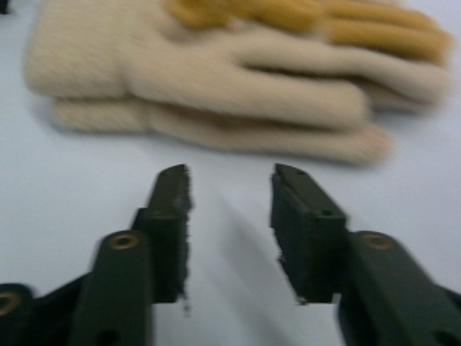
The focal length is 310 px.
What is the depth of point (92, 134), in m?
0.164
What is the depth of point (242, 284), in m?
0.122
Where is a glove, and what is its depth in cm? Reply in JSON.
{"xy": [114, 51], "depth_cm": 14.2}
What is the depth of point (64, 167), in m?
0.155
